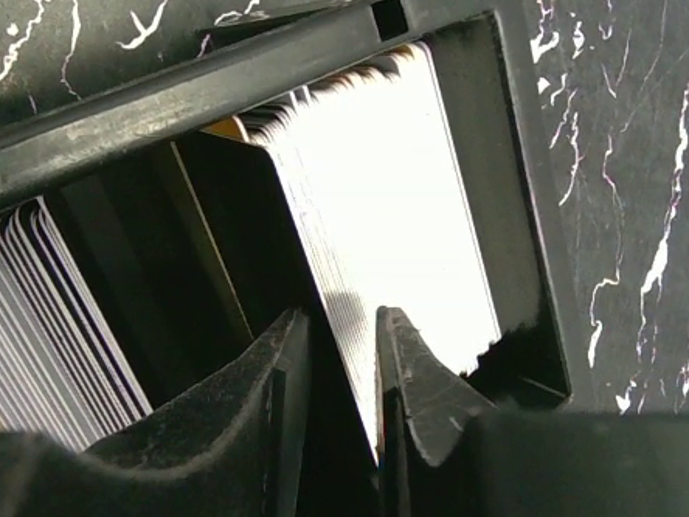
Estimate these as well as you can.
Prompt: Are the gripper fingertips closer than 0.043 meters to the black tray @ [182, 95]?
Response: nope

